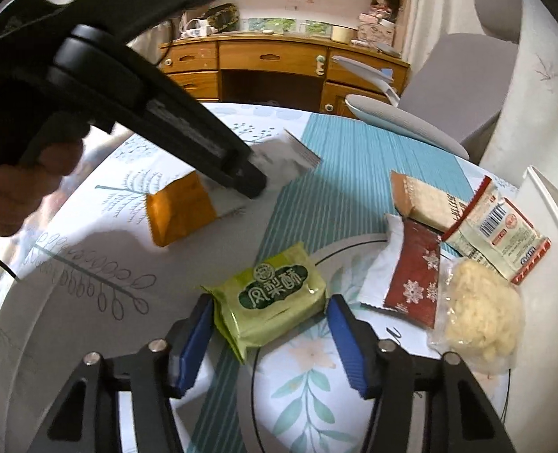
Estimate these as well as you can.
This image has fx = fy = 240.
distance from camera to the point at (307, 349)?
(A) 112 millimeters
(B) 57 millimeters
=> (A) 112 millimeters
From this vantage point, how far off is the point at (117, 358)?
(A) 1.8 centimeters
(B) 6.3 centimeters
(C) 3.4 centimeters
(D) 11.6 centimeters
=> (B) 6.3 centimeters
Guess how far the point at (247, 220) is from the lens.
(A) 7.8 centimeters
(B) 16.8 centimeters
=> (B) 16.8 centimeters
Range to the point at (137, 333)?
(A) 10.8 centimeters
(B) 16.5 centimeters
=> (A) 10.8 centimeters
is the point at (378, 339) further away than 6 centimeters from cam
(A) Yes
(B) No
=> (A) Yes
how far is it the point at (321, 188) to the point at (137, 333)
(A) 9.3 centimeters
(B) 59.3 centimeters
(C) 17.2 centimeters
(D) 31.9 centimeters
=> (C) 17.2 centimeters
